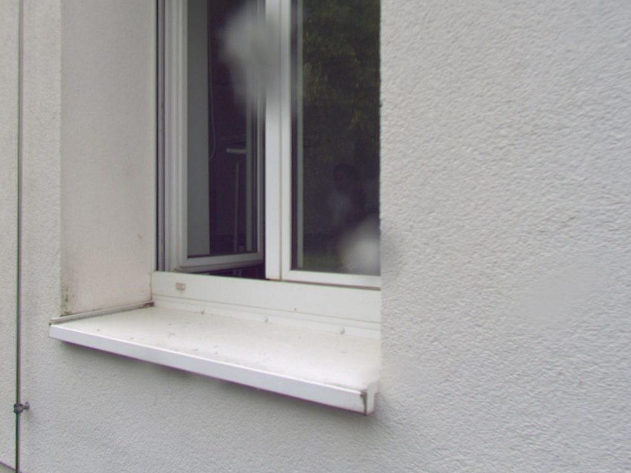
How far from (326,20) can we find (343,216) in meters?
0.55

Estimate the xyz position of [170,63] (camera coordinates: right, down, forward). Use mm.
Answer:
(-533, -621, 2238)

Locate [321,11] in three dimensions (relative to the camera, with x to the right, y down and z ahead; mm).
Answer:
(16, -645, 1851)

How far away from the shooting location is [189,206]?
2.36m

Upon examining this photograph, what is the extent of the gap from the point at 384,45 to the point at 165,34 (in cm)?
123

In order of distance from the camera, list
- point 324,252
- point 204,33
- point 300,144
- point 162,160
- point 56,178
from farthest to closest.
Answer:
point 324,252 > point 204,33 > point 162,160 > point 56,178 > point 300,144

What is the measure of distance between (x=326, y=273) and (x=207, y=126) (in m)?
1.70

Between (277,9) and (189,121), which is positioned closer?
(277,9)

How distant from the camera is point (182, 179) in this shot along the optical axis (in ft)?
7.65

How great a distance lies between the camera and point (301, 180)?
1.91m

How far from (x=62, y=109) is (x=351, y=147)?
3.25 feet

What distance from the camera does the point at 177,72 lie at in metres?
2.24

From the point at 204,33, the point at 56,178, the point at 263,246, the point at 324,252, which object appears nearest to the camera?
the point at 56,178

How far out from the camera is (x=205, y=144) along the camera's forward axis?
239 cm

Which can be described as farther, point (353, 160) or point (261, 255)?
point (261, 255)

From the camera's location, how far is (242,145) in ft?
8.89

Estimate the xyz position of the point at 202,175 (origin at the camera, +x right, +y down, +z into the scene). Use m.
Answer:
(-0.43, -0.23, 2.35)

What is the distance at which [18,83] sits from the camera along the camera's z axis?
2101 mm

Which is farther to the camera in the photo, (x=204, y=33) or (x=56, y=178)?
(x=204, y=33)

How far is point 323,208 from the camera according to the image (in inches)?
73.4

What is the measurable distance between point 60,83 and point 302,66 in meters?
0.84

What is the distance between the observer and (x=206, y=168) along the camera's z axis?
95.6 inches

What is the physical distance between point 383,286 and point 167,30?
2744 millimetres
